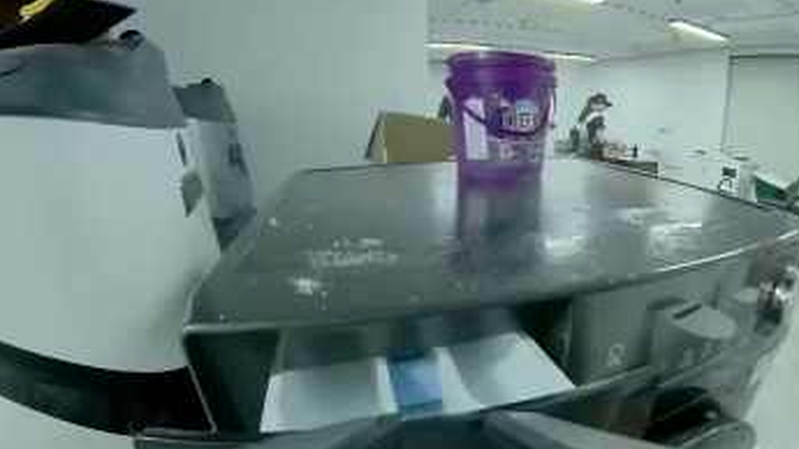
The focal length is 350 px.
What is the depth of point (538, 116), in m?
0.48
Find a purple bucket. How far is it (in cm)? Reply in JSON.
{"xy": [501, 93], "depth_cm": 46.1}
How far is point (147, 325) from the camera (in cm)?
31.9
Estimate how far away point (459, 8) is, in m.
4.19
